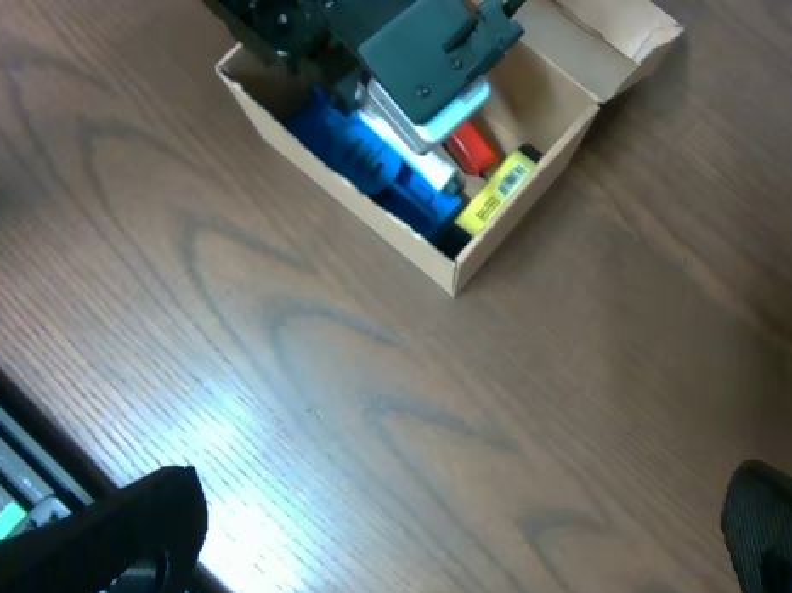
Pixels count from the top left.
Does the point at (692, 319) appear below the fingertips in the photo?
No.
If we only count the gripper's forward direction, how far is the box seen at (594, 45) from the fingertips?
37.2 centimetres.
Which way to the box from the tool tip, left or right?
Right.
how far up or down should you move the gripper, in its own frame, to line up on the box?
Up: 7.7 centimetres.
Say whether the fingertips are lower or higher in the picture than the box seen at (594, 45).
Lower.
